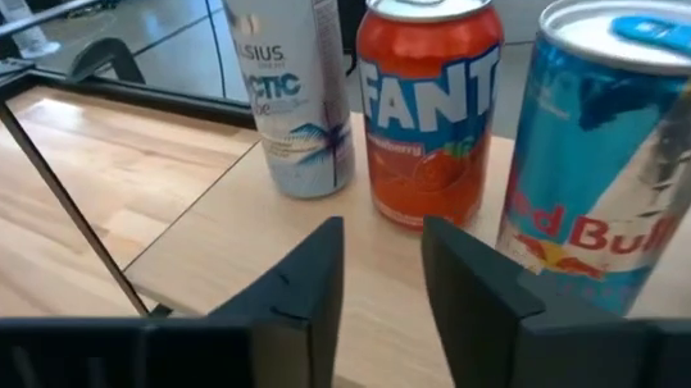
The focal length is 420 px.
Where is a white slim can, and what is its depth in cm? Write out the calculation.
Location: (290, 68)
Edge pixels: (239, 66), (341, 52)
Apparent span = sqrt((341 - 239)^2 + (66 - 52)^2) = 103 px
True span ≈ 5.4 cm
Distance = focal length * true span / apparent span = 420 * 5.4 / 103 = 22.0 cm
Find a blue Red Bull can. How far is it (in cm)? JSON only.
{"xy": [619, 146], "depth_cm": 10.8}
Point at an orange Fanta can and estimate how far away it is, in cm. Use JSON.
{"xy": [428, 94], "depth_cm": 17.5}
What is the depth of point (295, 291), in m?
0.07
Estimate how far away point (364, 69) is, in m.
0.19
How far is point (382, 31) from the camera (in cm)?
17.4
